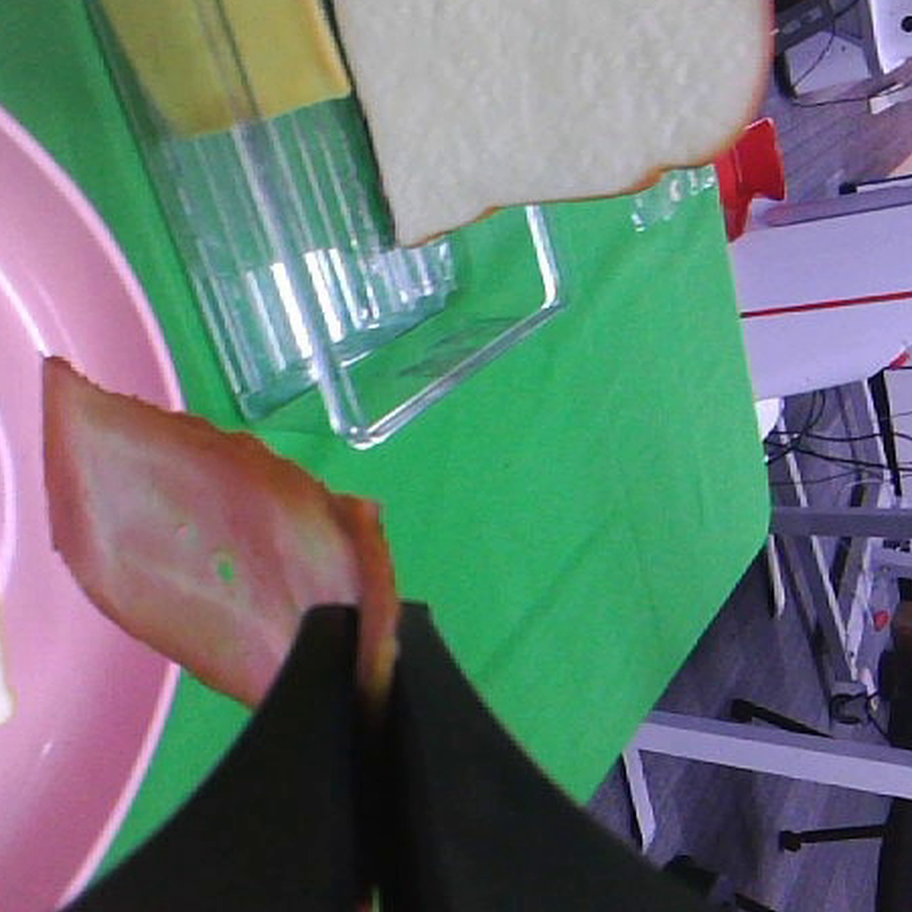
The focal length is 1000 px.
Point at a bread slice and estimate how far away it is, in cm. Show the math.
Position in the image: (509, 88)
Opposite edges: (363, 108), (754, 108)
Apparent size = 754 - 363 = 391 px
True size ≈ 12.6 cm
Distance from the camera = focal length × true size / apparent size = 1000 × 12.6 / 391 = 32.2 cm
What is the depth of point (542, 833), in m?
0.07
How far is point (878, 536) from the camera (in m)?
2.39
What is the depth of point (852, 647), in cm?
318.1
